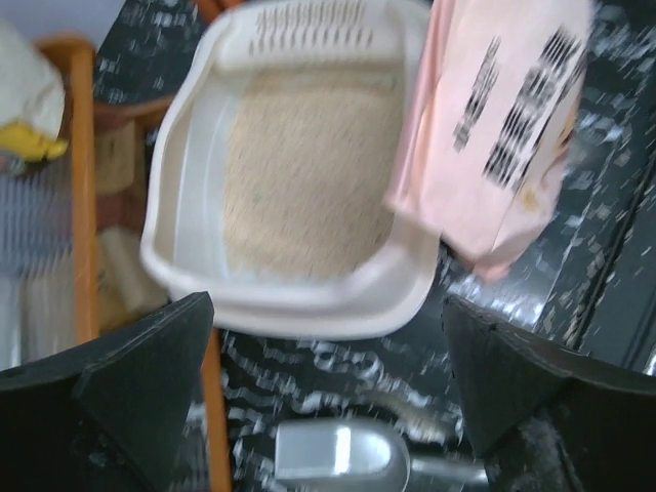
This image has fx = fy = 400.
Where does the litter box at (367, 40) sit, left or right, with respect to the gripper?
A. left
B. right
B. right

Distance the end effector must still advance to draw even with the bag at (477, 178)?
A. 7 centimeters
B. 28 centimeters
C. 18 centimeters
D. 12 centimeters
D. 12 centimeters

How much farther forward along the gripper's pointing direction is the litter box than the fingertips?
A. 10 centimeters
B. 64 centimeters
C. 35 centimeters
D. 19 centimeters
C. 35 centimeters

Which way is the bag at (477, 178) from the gripper, left or right?
A. left
B. right
B. right

